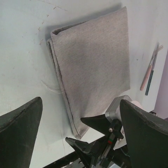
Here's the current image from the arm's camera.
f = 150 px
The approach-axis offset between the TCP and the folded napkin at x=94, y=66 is 17.7 cm.
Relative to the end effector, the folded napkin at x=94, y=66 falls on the right.
